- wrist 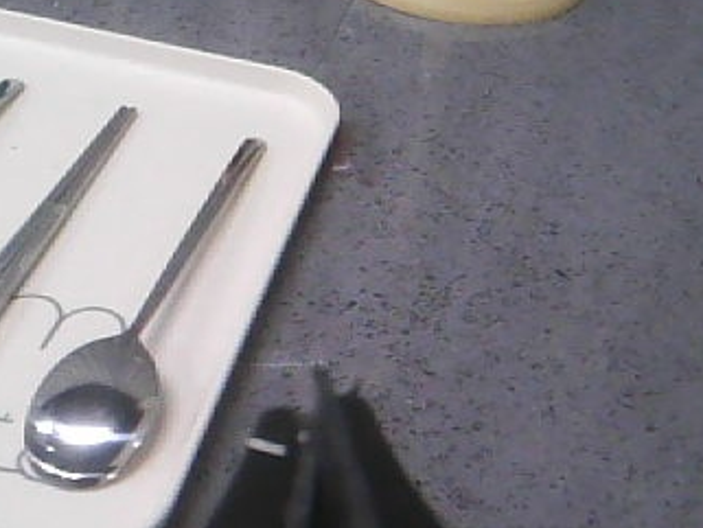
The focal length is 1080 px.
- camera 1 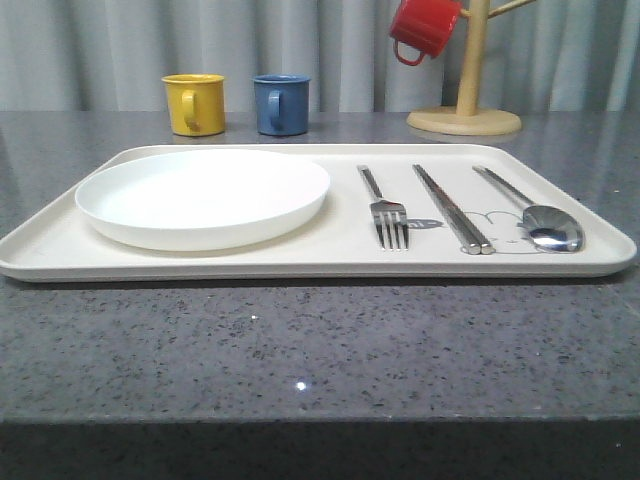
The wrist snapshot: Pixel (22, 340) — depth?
0.346 metres
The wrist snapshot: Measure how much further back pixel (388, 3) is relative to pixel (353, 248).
0.157 metres
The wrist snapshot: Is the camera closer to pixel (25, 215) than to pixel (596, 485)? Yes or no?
no
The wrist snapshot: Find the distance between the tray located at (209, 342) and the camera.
0.352 metres
